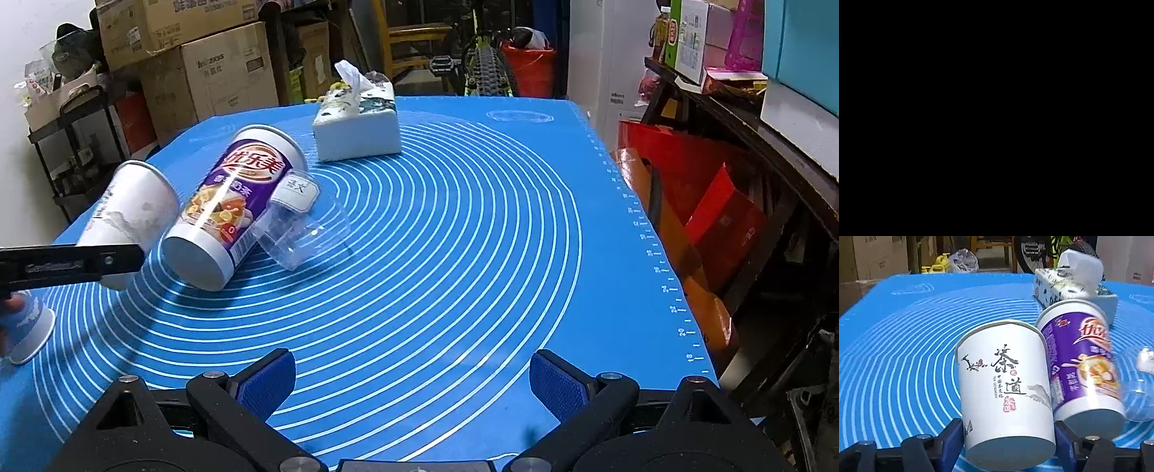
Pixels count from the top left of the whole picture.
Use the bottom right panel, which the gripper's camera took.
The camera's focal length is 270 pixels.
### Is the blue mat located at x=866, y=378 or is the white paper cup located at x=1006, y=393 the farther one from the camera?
The blue mat.

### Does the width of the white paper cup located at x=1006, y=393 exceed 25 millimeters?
Yes.

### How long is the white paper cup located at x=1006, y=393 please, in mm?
86 millimeters.

